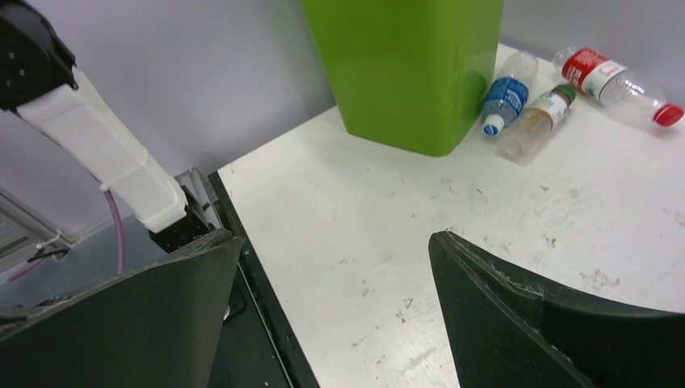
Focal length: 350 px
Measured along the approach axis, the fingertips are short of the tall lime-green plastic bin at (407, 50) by 38 cm.
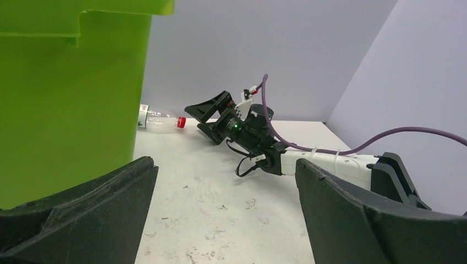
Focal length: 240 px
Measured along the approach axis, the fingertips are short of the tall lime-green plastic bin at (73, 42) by 10 cm.
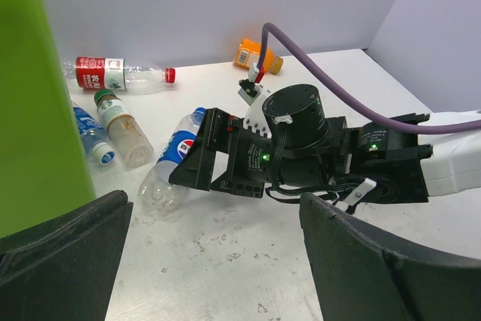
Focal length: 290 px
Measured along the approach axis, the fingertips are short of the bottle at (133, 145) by 24 cm.
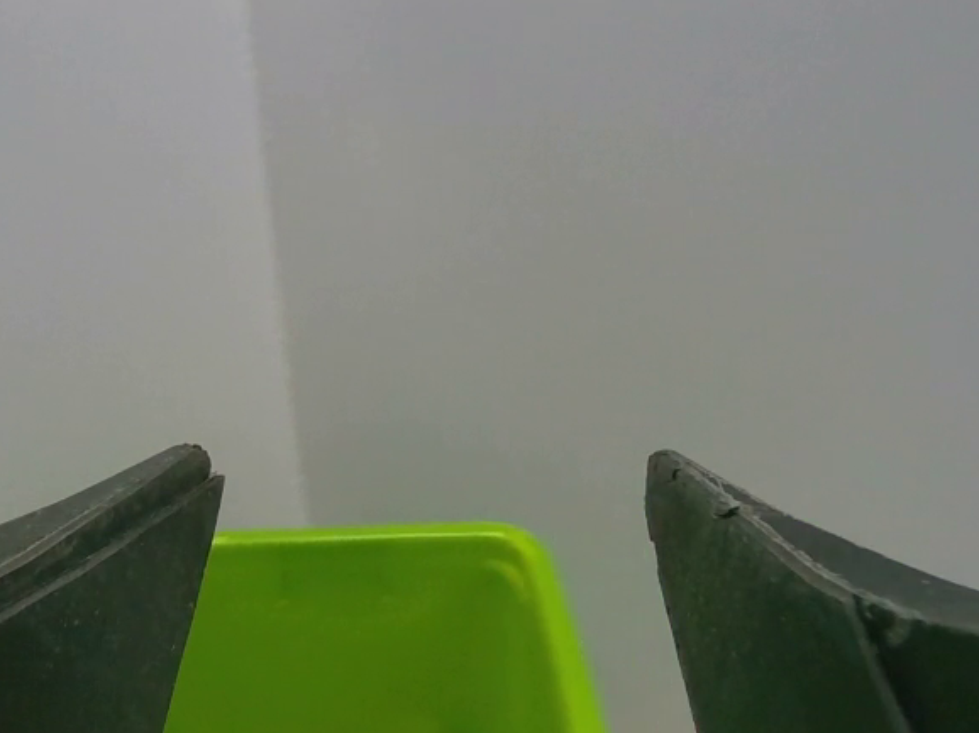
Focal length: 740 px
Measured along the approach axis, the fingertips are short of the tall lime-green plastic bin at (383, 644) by 11 cm.
